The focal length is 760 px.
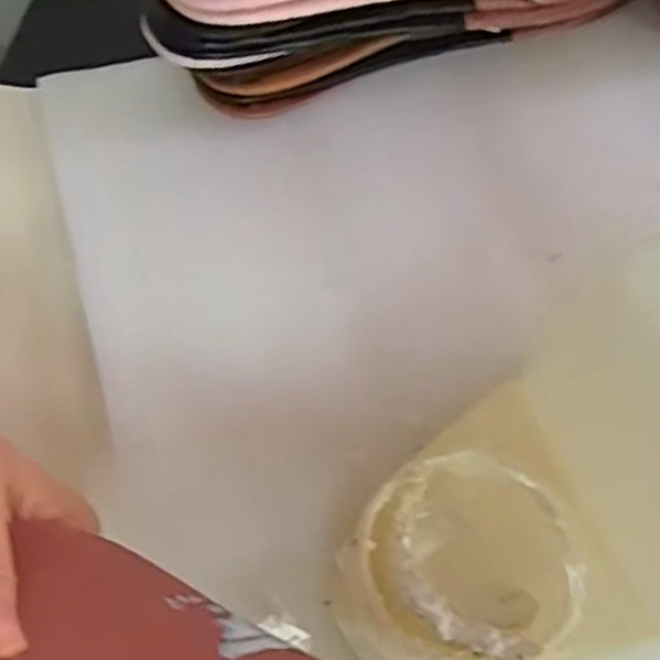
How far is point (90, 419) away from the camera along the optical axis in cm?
29.4

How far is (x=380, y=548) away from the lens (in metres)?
0.23

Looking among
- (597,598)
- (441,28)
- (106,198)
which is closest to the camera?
(597,598)

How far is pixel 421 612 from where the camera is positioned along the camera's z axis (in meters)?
0.22

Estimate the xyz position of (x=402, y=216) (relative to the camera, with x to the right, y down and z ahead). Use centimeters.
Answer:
(3.0, -4.6, 33.4)

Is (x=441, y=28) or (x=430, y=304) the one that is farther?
(x=441, y=28)

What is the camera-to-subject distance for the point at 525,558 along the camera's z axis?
245 mm

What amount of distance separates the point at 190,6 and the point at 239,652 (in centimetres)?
24.3

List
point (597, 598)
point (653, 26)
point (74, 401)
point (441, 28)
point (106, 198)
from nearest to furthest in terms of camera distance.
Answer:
point (597, 598) → point (74, 401) → point (106, 198) → point (441, 28) → point (653, 26)

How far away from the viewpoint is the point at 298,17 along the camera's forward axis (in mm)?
327

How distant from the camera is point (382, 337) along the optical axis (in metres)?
0.31

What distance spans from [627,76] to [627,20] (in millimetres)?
32

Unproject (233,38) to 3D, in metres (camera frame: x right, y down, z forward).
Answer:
(-0.040, -0.113, 0.320)

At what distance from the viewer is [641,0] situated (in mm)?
404

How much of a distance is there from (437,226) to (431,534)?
0.14 m

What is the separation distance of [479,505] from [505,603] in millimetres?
33

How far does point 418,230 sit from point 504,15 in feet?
0.35

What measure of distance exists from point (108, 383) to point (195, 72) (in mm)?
136

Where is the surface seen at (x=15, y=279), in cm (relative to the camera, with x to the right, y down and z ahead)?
(-13.0, -1.9, 31.2)

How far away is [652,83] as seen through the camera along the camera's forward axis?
0.39 m

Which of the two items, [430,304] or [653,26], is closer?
[430,304]

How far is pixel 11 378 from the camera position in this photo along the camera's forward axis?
295mm

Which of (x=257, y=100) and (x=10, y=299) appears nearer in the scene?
(x=10, y=299)
